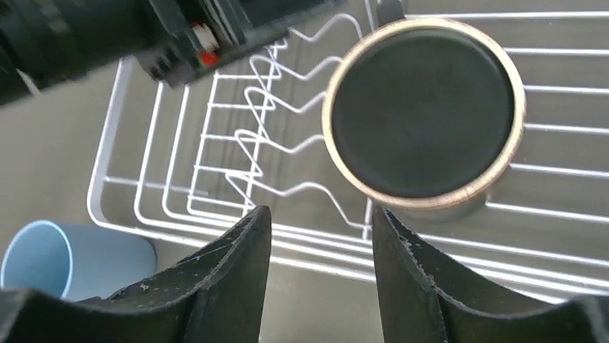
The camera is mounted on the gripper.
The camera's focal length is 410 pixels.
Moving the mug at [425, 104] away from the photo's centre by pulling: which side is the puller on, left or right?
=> Right
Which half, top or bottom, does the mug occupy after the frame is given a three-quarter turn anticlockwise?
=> Bottom
